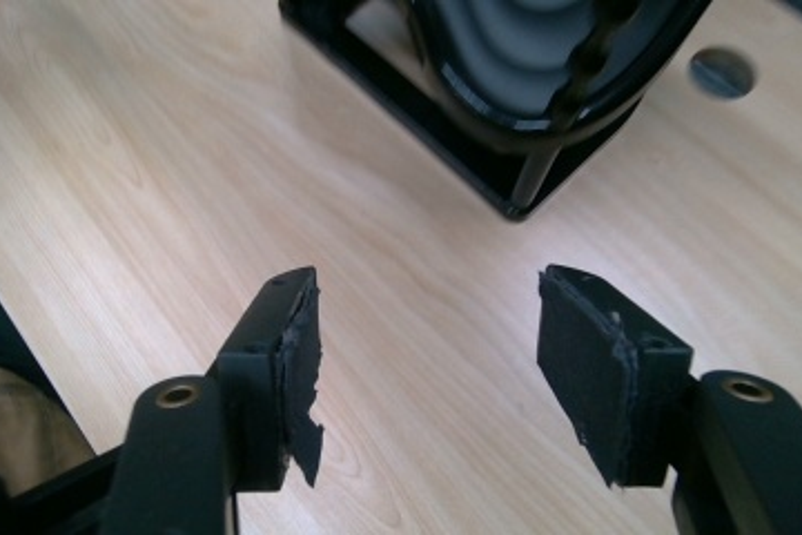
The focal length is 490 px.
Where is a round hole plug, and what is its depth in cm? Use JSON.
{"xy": [722, 72], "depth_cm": 36.8}
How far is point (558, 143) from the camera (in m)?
0.239
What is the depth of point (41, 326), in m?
0.329
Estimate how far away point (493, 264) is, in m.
0.329
